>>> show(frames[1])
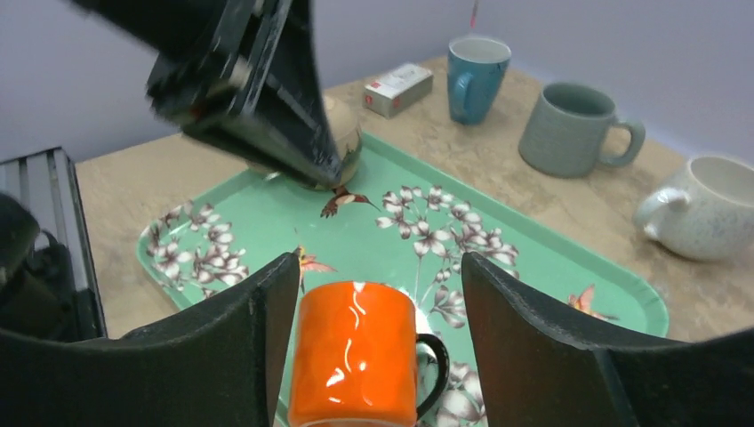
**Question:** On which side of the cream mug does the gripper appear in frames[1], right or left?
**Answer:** Left

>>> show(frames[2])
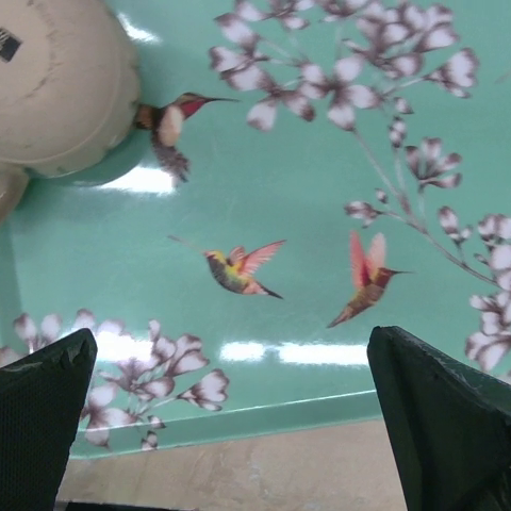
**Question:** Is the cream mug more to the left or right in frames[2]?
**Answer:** Left

